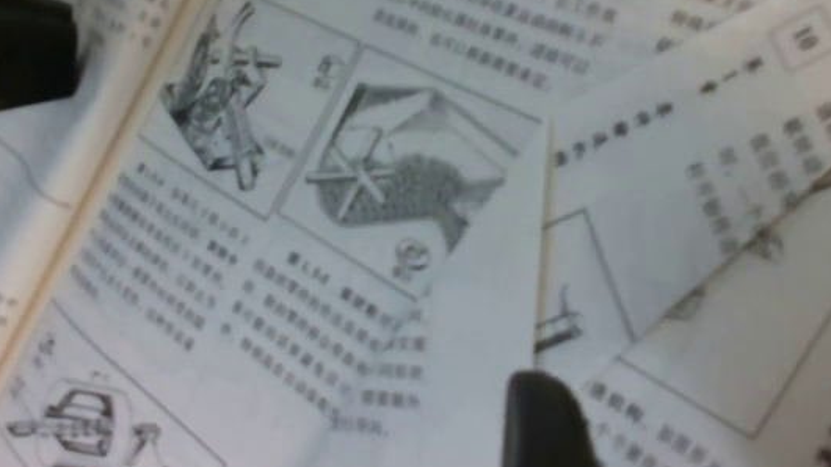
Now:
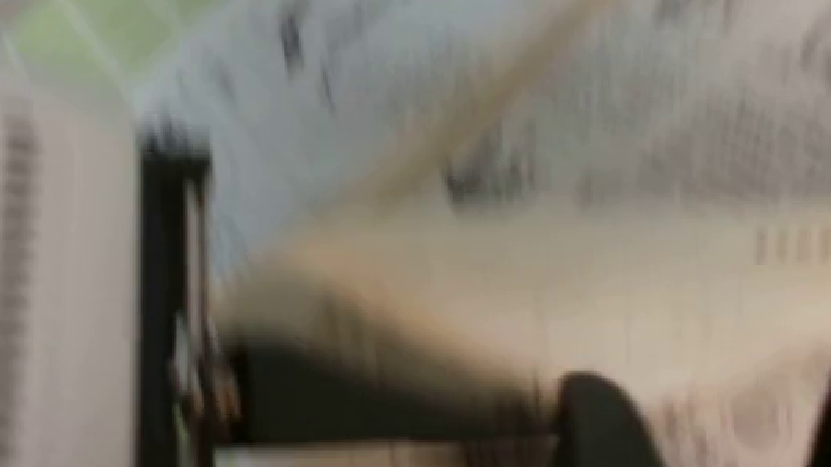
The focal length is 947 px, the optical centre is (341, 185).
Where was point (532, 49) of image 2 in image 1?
out of view
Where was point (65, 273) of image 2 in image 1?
out of view
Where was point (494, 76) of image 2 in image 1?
out of view
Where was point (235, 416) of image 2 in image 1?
out of view
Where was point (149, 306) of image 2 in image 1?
out of view
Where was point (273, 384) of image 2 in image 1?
out of view
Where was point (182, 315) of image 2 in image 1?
out of view
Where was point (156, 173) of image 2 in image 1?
out of view
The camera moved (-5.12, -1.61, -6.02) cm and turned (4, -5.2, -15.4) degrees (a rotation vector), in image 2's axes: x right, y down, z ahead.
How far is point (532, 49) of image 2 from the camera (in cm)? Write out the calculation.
Same point in image 1: out of view, so can't triangulate
Depth by eye ~ 30.3 cm
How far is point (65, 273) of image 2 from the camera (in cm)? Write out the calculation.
Same point in image 1: out of view, so can't triangulate
Depth by eye ~ 10.8 cm
